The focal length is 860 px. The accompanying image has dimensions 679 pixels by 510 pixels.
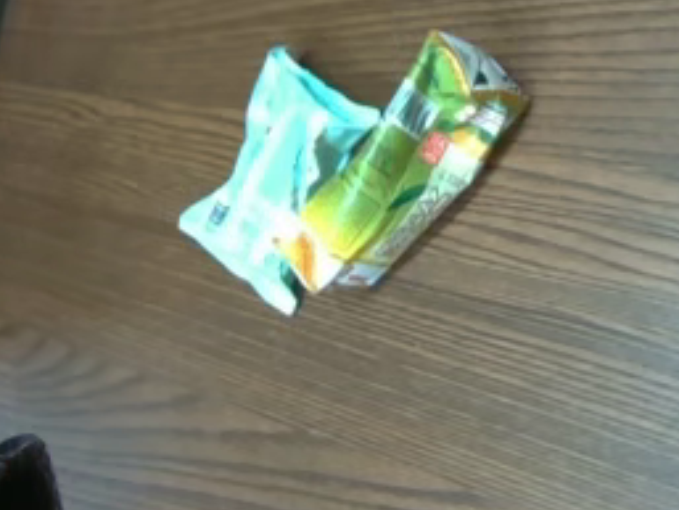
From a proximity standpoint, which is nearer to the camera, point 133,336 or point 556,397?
point 556,397

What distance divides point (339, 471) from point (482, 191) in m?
0.16

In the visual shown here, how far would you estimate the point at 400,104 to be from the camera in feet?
1.24

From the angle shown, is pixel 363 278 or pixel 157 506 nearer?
pixel 363 278

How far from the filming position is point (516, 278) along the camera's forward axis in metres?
0.41

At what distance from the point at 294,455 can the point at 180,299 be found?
121mm

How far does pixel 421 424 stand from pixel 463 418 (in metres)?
0.02

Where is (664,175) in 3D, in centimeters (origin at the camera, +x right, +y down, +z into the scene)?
(14.7, -3.5, 36.8)

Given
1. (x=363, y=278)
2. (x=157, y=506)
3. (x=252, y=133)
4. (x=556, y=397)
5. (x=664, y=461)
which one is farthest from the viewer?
(x=157, y=506)

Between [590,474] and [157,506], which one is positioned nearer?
[590,474]

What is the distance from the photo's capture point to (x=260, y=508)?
486mm

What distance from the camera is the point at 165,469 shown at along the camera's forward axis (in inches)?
20.79

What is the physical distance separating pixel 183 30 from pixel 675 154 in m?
0.33

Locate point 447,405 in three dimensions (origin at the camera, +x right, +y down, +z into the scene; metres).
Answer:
(0.055, 0.073, 0.424)

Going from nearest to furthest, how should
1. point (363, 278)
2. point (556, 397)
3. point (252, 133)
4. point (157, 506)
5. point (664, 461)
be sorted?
point (664, 461), point (556, 397), point (363, 278), point (252, 133), point (157, 506)

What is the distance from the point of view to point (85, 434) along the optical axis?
570mm

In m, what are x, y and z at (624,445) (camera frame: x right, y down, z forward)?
(0.126, 0.084, 0.371)

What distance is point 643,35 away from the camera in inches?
14.86

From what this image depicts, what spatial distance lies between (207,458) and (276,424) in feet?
0.17

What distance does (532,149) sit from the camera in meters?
0.41

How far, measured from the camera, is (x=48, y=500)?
105mm

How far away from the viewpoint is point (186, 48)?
1.804ft

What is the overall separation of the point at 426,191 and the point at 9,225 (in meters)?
0.35
